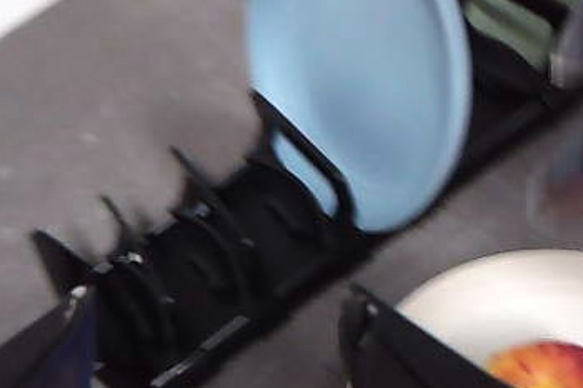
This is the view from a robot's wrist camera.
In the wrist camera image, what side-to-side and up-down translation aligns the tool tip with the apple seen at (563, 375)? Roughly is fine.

148 millimetres right / 130 millimetres down.

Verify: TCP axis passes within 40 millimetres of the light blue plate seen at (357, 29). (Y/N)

N.

